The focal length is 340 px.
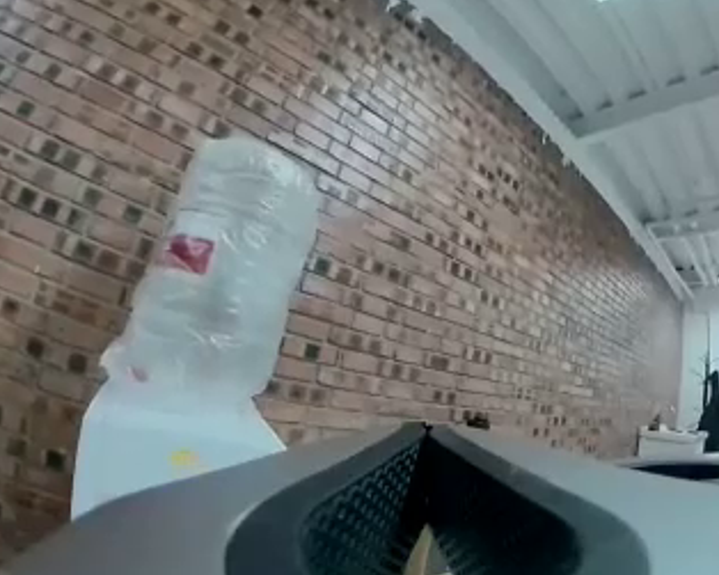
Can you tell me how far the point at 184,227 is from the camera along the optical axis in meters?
0.51

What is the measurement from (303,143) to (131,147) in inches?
18.00

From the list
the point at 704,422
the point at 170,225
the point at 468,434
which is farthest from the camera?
the point at 704,422

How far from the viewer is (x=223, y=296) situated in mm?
509

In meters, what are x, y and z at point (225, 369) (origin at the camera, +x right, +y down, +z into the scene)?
(-0.206, 0.126, 0.522)

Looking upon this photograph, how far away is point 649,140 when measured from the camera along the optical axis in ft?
6.14

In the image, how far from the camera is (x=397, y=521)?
0.09 m

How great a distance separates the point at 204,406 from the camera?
0.51 metres

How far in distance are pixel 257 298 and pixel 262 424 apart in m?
0.22

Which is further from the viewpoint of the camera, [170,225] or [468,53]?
[468,53]

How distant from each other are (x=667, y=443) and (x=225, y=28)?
3842mm

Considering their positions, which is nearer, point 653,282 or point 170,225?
point 170,225

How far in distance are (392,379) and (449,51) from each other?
139.7 cm

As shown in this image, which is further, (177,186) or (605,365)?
(605,365)

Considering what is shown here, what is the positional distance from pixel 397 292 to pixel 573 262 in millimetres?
1283

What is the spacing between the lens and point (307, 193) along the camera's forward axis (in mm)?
609

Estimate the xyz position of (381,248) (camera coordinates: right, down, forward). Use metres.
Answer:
(0.067, -0.124, 1.093)

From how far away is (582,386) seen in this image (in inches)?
68.95

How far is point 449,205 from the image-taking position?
1253 millimetres

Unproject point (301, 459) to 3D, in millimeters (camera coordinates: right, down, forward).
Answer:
(-17, 46, 90)

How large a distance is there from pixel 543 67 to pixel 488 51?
22.85 inches

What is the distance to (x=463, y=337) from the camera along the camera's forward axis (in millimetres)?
1260

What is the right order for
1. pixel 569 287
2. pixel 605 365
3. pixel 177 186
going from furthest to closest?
pixel 605 365 > pixel 569 287 > pixel 177 186
